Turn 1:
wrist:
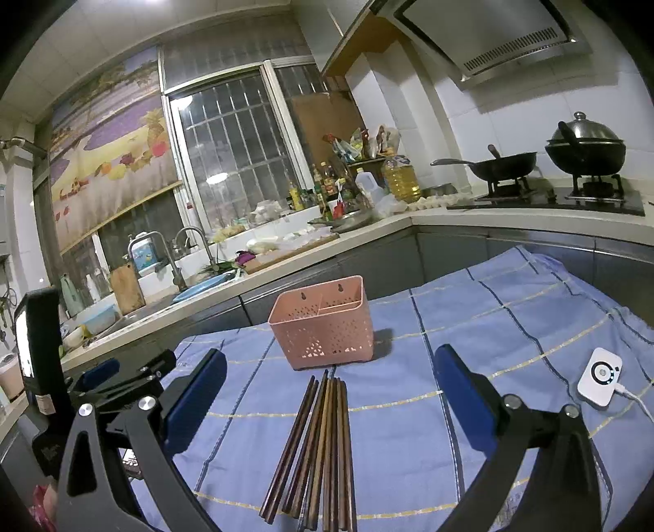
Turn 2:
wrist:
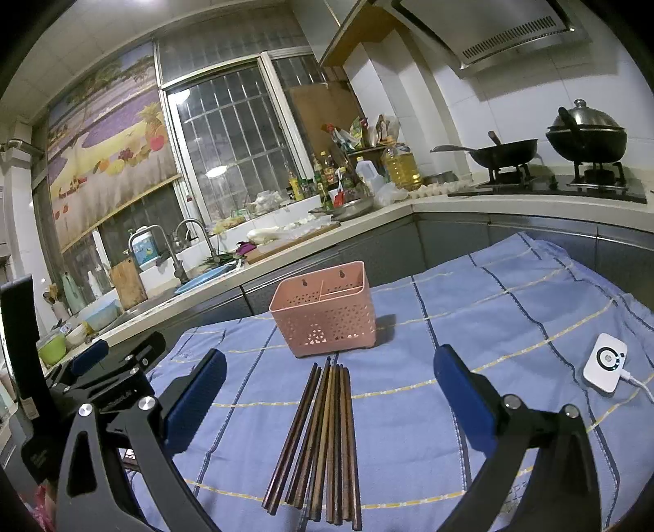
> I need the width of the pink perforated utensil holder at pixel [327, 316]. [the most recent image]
~6.4 inches
